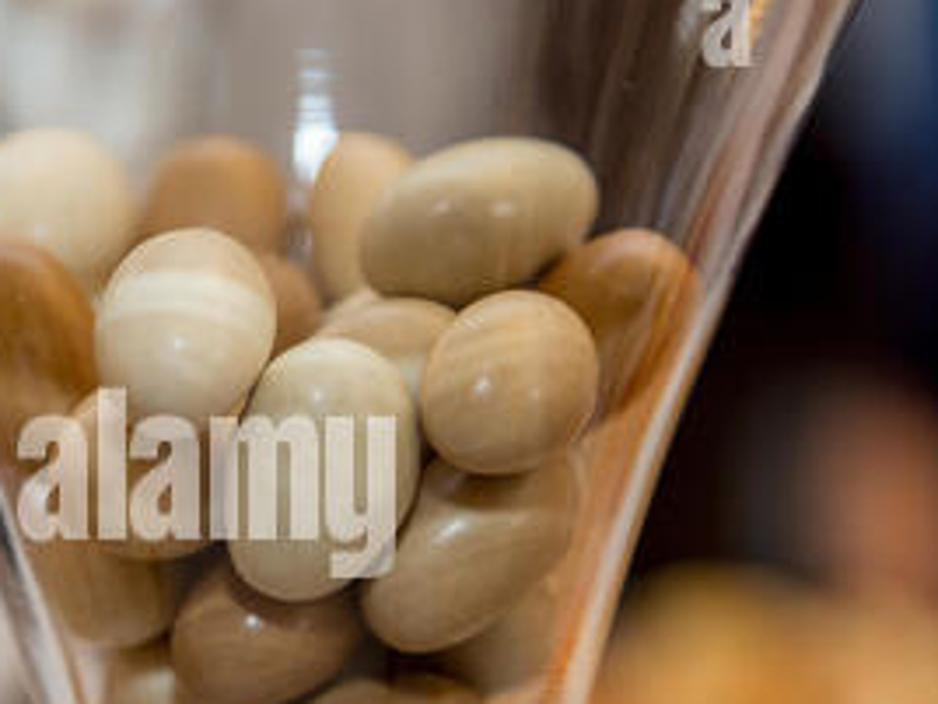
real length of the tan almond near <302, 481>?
2.4 cm.
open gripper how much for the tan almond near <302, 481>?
1.6 cm.
